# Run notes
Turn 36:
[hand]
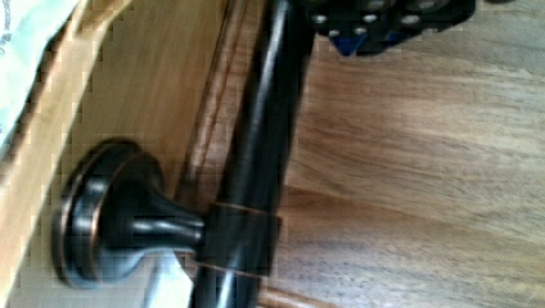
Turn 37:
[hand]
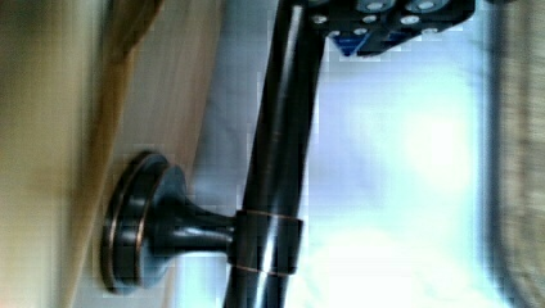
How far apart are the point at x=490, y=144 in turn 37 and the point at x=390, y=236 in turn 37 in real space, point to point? 0.079 meters
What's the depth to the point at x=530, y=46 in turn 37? 0.228 meters
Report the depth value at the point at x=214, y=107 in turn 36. 0.210 meters
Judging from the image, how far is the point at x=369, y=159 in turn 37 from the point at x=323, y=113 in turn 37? 0.038 meters
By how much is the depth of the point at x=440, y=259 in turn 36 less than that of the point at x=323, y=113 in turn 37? 0.054 meters
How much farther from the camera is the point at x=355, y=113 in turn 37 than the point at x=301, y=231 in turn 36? 0.043 meters
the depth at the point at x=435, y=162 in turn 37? 0.228 meters
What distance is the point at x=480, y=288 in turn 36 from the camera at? 0.178 meters
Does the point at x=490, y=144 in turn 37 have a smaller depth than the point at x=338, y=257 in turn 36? nope
